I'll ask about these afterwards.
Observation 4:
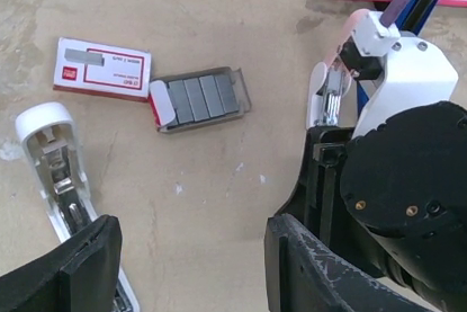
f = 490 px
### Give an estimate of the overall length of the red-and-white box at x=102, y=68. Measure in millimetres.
68 millimeters

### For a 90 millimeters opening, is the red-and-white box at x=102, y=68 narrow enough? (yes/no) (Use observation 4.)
yes

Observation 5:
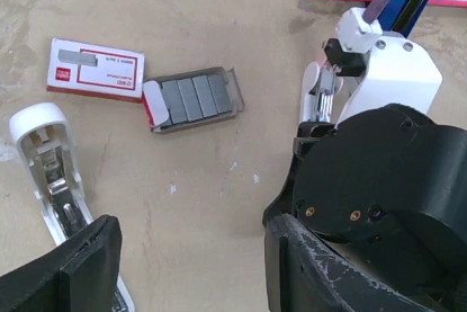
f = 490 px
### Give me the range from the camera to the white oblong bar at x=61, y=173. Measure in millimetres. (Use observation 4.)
279 millimeters

